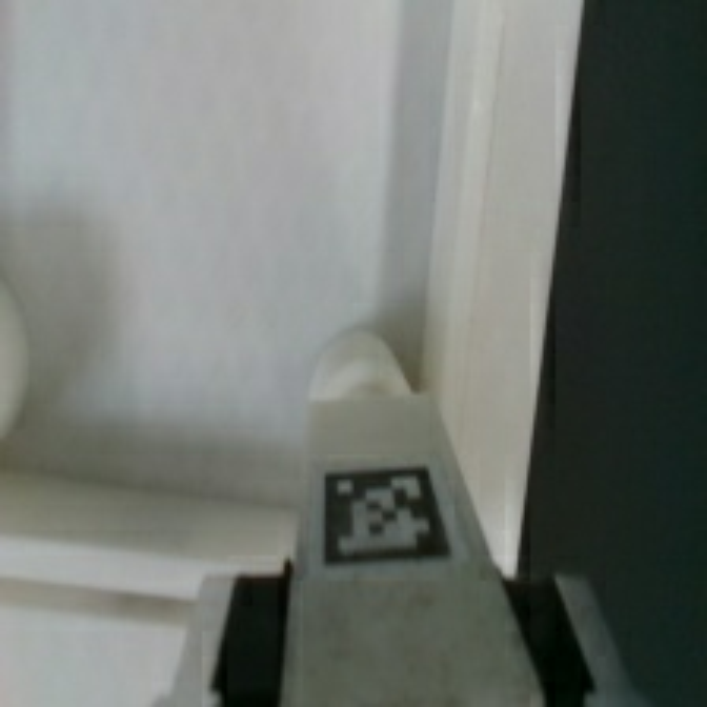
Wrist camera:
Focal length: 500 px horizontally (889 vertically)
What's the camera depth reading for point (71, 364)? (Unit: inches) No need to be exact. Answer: 6
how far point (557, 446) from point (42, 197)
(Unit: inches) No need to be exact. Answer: 7
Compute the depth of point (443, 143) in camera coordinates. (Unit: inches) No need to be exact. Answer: 6
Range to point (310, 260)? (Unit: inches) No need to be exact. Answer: 6
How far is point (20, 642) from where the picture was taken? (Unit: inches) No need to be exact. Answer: 5
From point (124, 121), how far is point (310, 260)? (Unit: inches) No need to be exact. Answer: 2
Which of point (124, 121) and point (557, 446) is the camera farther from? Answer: point (557, 446)
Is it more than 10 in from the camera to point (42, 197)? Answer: Nope
